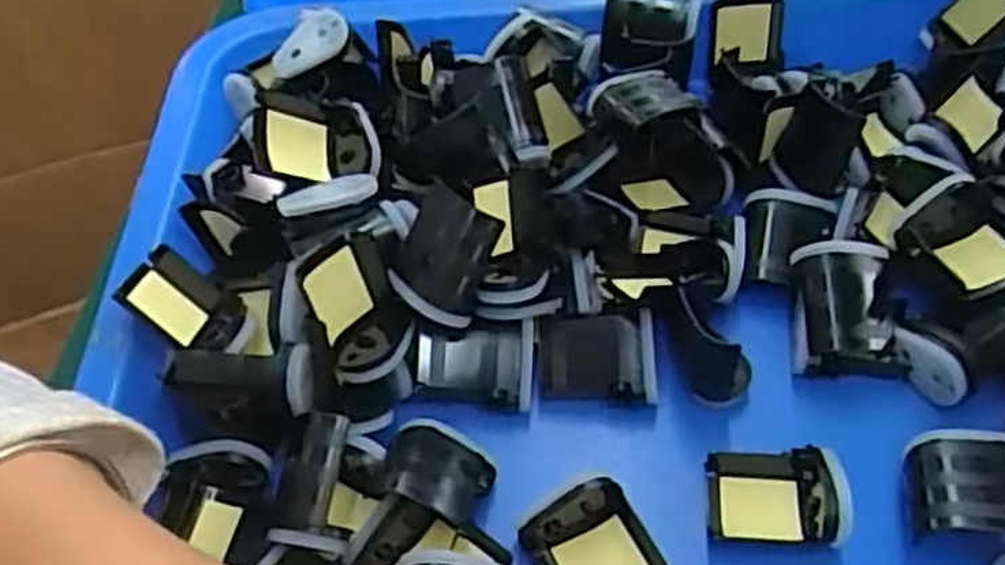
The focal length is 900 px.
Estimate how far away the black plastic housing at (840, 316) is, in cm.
32.8
